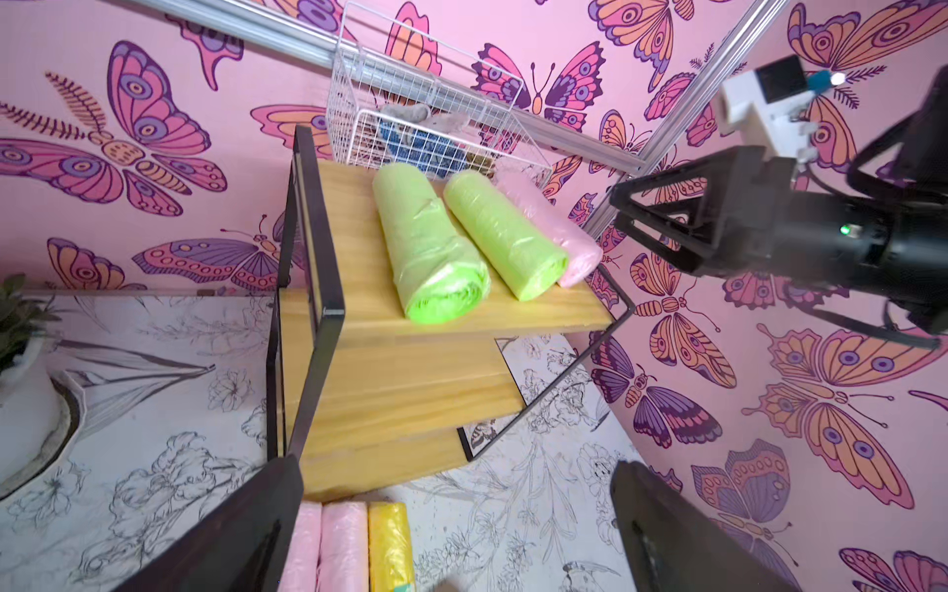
Prompt: What is the forward (approach-axis) distance from the jaw tips to the yellow roll located at (390, 535)?
[1] 255 mm [2] 168 mm
Response: [2] 168 mm

Prompt: Under 140 mm from my fingertips to the pink roll located at (511, 181)?
[1] No [2] Yes
Response: [1] No

Prompt: tool tip to the green roll located at (439, 266), in tool frame
Response: Left 12 mm, up 7 mm, forward 130 mm.

Prompt: Shift needed to aim at the yellow roll located at (390, 535), excluding any forward motion?
[1] right 81 mm, down 337 mm [2] right 81 mm, up 337 mm [3] left 81 mm, down 337 mm [4] left 81 mm, up 337 mm
Response: [3] left 81 mm, down 337 mm

